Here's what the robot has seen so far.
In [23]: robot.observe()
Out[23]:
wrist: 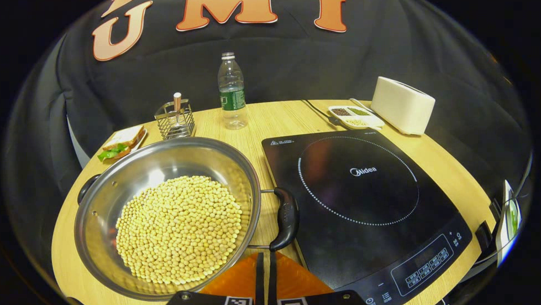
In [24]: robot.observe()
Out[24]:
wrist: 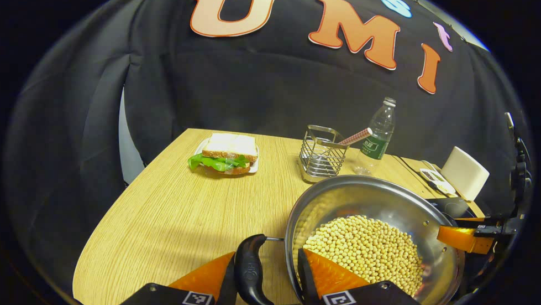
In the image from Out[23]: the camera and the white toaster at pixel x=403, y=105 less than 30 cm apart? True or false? False.
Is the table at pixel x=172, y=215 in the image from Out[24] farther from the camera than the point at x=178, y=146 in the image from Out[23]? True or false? False.
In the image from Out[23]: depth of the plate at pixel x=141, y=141 42.0 cm.
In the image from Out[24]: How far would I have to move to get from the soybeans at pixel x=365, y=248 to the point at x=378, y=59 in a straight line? 69.0 cm.
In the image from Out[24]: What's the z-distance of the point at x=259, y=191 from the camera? 30.6 cm.
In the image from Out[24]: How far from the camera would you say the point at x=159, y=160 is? 34.3 cm.
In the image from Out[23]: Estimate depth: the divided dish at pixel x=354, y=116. 48.4 cm.
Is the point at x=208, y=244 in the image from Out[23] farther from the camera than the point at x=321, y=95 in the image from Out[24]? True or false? False.
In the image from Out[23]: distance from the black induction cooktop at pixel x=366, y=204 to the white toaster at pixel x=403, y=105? 42.1 cm.
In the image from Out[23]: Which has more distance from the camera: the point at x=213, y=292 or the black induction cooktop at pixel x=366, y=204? The black induction cooktop at pixel x=366, y=204.
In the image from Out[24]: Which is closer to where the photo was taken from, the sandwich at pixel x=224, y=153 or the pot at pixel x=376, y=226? The pot.
